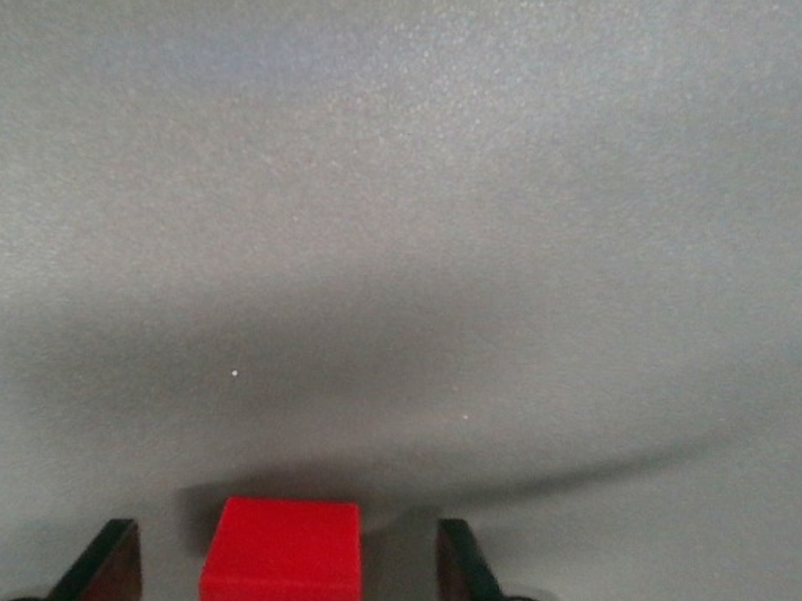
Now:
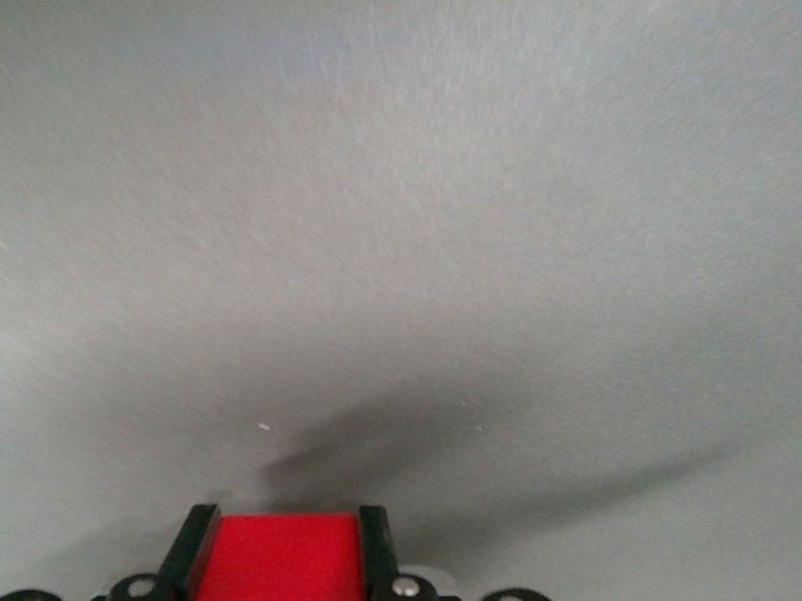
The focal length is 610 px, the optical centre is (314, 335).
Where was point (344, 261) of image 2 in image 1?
[365, 207]
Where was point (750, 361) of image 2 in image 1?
[764, 398]
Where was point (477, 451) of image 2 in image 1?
[464, 439]
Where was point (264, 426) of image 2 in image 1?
[241, 371]
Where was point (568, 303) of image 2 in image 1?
[593, 301]
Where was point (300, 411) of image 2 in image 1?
[283, 363]
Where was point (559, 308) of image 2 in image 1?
[582, 304]
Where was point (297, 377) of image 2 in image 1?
[287, 325]
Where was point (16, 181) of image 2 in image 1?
[9, 39]
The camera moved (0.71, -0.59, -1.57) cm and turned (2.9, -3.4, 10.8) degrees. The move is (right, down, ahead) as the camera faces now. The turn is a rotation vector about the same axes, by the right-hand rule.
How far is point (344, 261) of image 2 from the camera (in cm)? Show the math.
Match in image 1: (365, 207)
Lens distortion: small
Corrected for the turn = (365, 207) rotated by (-2.9, 3.4, -10.8) degrees = (379, 228)
Disparity in x = 379 - 344 = 35 px
Pixels from centre = 379 - 314 = 65 px
Depth = (focal length * move right - pixels from centre * move ahead) / disparity = (610 * 0.71 - 65 * (-1.57)) / 35 = (433.1 - (-102.05)) / 35 = 535.15 / 35 = 15.3 cm
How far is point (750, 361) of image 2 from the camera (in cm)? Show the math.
Match in image 1: (764, 398)
Lens distortion: small
Corrected for the turn = (764, 398) rotated by (-2.9, 3.4, -10.8) degrees = (831, 339)
Disparity in x = 831 - 750 = 81 px
Pixels from centre = 831 - 314 = 517 px
Depth = (focal length * move right - pixels from centre * move ahead) / disparity = (610 * 0.71 - 517 * (-1.57)) / 81 = (433.1 - (-811.69)) / 81 = 1244.79 / 81 = 15.4 cm
